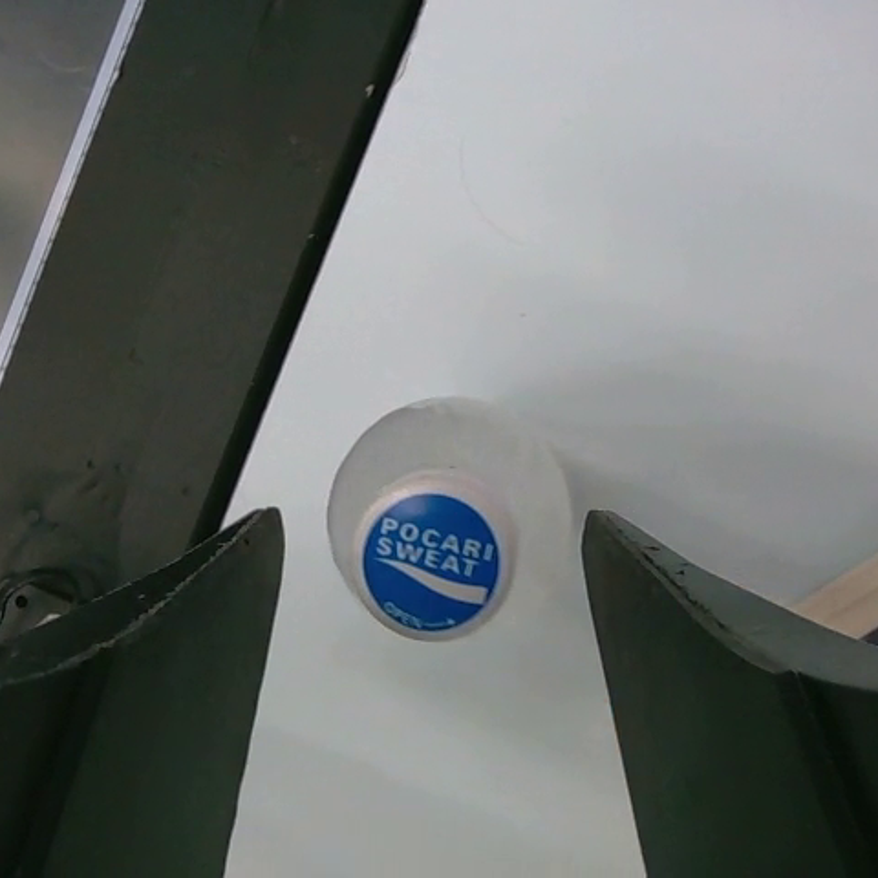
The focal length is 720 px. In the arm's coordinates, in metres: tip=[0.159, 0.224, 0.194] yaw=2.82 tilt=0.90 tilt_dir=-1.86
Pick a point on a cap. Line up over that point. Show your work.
Cap: at (430, 562)
Going straight down, the gripper lands at: (430, 524)
Offset right in the picture ≈ 0.002 m
Offset up in the picture ≈ -0.003 m
Picture right, in the arm's axes = (cos(yaw), sin(yaw)) = (cos(2.82), sin(2.82)) = (-0.949, 0.316)
Picture up, in the arm's axes = (-sin(yaw), cos(yaw)) = (-0.316, -0.949)
Move = offset right · picture right + offset up · picture up = 0.002 · (-0.949, 0.316) + (-0.003) · (-0.316, -0.949) = (-0.001, 0.003) m
New position = tip + move = (0.159, 0.224) + (-0.001, 0.003) = (0.158, 0.227) m
Length of the move = √((-0.001)² + 0.003²) = 0.003 m
Already lined up (within 0.02 m)? 0.003 < 0.02, so yes
